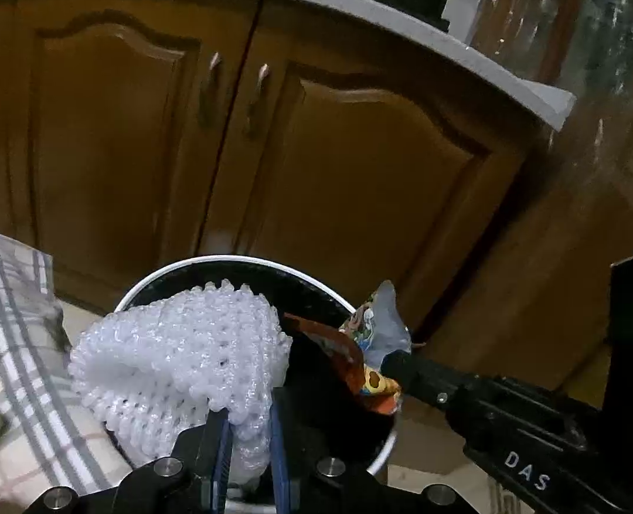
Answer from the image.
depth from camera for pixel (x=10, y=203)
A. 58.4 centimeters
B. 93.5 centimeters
A. 58.4 centimeters
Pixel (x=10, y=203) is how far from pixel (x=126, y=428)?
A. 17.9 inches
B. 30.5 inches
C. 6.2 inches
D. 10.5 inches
B. 30.5 inches
